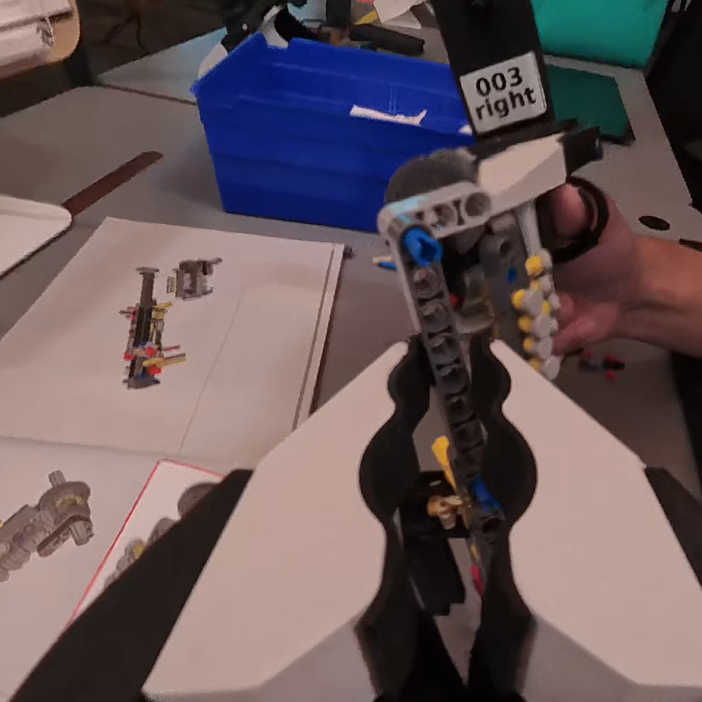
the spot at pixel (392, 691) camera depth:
7.1 cm
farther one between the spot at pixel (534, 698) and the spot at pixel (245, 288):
the spot at pixel (245, 288)
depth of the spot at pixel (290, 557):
8.0 cm
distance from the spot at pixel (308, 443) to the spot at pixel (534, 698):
5.5 cm
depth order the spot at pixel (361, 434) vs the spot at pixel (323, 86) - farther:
the spot at pixel (323, 86)
